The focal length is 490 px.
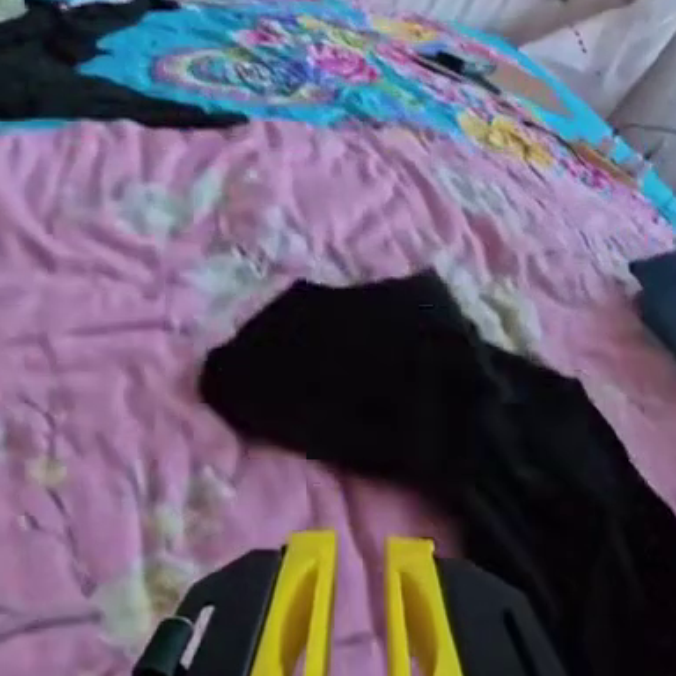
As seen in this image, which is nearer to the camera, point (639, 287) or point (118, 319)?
point (118, 319)

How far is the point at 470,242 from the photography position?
66.6 centimetres

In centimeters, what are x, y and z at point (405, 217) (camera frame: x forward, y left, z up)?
(65.6, -8.4, 15.9)

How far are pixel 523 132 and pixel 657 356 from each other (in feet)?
2.25

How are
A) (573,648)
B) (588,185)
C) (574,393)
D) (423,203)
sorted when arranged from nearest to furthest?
(573,648) < (574,393) < (423,203) < (588,185)

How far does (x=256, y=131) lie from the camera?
2.340ft

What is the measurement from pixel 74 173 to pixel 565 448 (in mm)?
624

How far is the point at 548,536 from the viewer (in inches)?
15.12

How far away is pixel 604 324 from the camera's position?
0.66 meters

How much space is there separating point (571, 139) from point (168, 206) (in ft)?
3.67

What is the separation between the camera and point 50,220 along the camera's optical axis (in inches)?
19.17

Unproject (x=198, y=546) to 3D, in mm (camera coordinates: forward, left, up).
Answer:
(305, 97, -133)

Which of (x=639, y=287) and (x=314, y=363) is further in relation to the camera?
(x=639, y=287)

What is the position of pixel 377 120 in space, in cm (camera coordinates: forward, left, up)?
(88.6, -6.3, 39.4)

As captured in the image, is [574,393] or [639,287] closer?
[574,393]

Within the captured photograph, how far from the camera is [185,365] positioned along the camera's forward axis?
41.3 cm

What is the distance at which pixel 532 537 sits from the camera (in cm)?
37.9

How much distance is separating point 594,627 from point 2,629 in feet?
1.50

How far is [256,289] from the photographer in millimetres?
498

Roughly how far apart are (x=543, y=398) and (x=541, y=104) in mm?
1234

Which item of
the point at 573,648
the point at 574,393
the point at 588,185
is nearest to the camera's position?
the point at 573,648

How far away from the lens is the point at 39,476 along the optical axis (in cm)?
30.6

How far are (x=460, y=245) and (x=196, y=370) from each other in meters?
0.39
